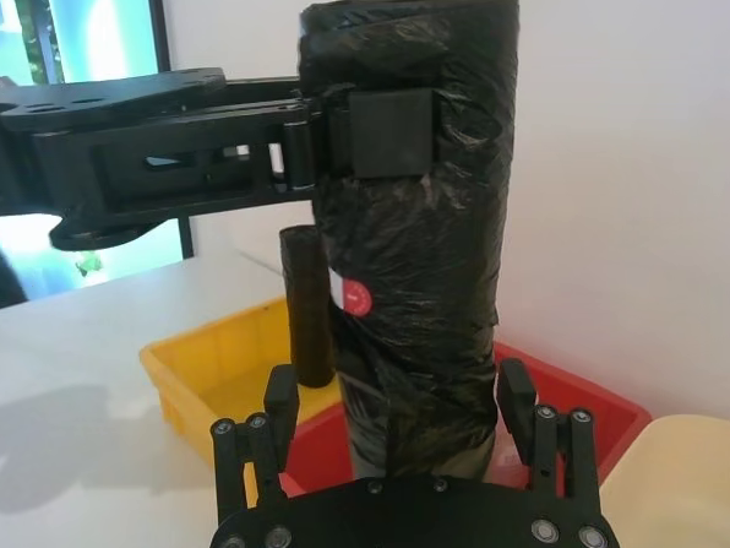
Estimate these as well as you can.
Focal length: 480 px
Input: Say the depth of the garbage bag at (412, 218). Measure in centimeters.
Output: 12.1cm
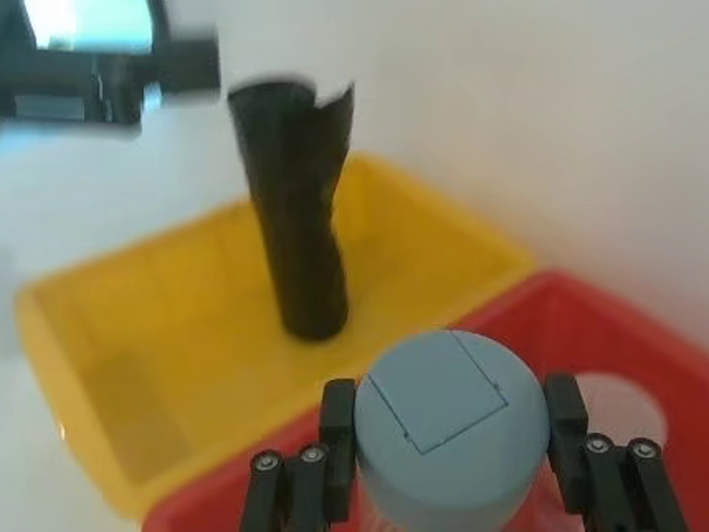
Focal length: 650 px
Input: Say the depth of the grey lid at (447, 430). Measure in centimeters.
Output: 15.0cm
